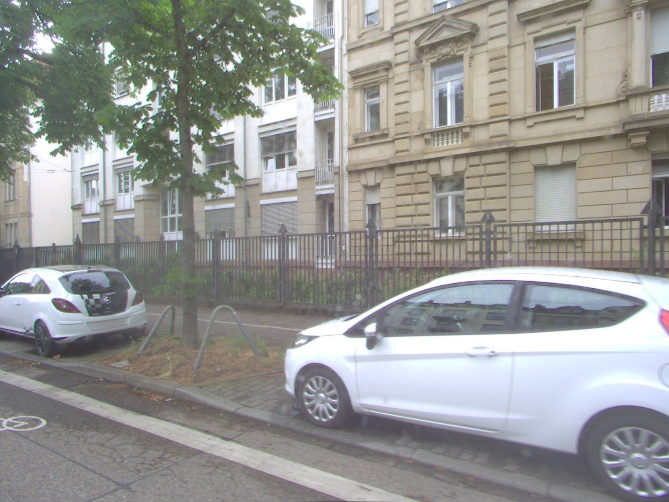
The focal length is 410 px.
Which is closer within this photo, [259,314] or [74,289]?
[74,289]

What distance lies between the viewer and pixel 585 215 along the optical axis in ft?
39.1

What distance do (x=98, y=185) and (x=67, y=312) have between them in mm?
23260

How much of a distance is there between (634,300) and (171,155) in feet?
19.6

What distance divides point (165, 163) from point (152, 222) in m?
19.4

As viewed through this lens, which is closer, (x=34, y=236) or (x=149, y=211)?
(x=149, y=211)

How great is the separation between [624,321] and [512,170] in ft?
35.8

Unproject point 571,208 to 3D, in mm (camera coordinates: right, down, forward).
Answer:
(7215, -1243, 12290)

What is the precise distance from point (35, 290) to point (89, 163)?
23.8 m

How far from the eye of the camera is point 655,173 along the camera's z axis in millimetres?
11273

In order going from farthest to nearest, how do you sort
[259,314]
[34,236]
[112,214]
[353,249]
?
[34,236]
[112,214]
[353,249]
[259,314]

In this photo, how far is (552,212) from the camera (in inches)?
495

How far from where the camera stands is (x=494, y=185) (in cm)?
1313

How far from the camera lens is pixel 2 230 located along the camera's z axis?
34.7 m

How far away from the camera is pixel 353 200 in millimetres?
16290

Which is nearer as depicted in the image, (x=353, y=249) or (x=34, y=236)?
(x=353, y=249)

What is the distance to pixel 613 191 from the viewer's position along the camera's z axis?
455 inches

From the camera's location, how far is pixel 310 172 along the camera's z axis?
682 inches

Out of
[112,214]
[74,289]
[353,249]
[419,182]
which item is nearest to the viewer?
[74,289]

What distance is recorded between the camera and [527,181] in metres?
12.8

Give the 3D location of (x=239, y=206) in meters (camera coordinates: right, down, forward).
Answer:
(-4.48, -2.02, 19.64)

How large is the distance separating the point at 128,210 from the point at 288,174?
12.1m

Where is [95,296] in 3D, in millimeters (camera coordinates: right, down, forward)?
(-4203, 769, 7337)
